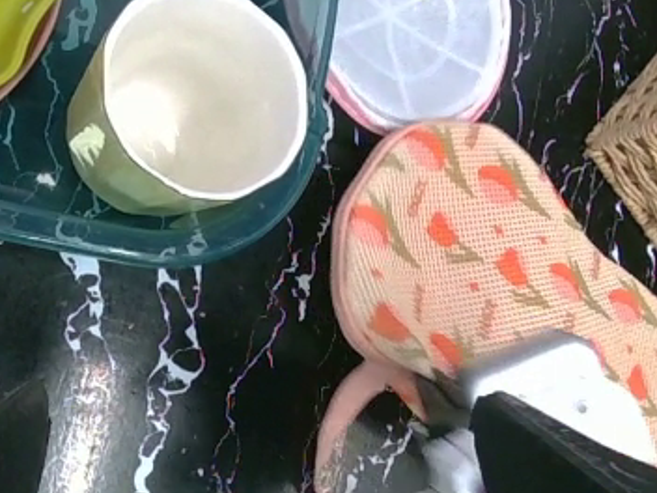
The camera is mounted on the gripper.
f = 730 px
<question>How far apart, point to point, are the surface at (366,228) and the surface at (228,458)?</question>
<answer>0.14 metres.</answer>
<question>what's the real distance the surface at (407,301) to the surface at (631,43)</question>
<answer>0.31 metres.</answer>
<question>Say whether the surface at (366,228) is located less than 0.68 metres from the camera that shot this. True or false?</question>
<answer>True.</answer>
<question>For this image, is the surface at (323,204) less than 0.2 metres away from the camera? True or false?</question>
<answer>False.</answer>
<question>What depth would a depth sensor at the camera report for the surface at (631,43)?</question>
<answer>0.57 metres.</answer>
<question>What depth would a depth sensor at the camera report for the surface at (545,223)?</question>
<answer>0.45 metres.</answer>
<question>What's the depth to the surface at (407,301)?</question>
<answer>0.39 metres.</answer>
